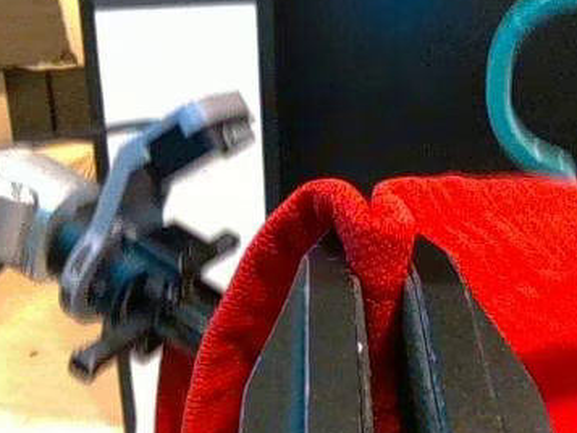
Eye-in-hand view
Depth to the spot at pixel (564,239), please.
In this image, the depth of the spot at pixel (564,239) is roughly 13.0 cm.
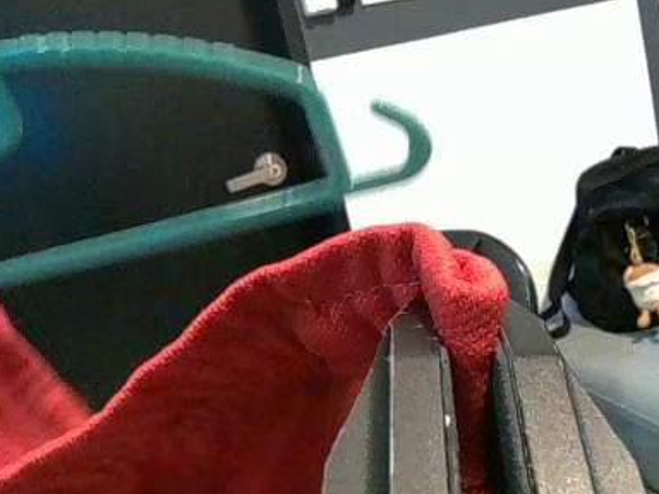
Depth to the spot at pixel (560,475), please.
In this image, the depth of the spot at pixel (560,475) is roughly 6.9 cm.
